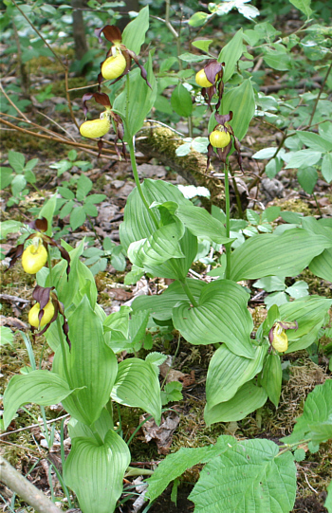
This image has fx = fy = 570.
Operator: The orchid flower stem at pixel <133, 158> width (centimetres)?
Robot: 0.5cm
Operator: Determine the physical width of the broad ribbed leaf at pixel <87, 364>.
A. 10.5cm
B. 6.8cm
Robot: B
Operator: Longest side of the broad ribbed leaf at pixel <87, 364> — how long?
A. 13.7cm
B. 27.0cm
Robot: A
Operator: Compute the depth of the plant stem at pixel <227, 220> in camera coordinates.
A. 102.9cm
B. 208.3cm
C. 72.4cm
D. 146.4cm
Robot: C
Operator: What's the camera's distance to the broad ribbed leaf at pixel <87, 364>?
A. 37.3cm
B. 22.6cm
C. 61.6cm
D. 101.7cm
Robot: C
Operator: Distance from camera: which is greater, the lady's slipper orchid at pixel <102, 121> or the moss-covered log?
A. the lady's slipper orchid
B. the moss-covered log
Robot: B
